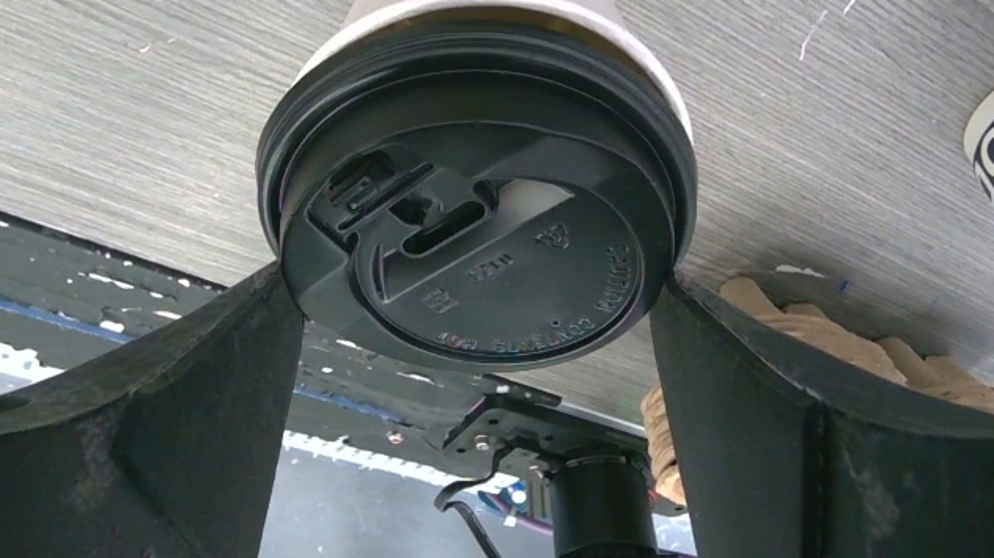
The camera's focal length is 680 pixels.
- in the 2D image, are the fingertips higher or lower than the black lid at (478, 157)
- lower
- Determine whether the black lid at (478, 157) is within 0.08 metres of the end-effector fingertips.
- yes
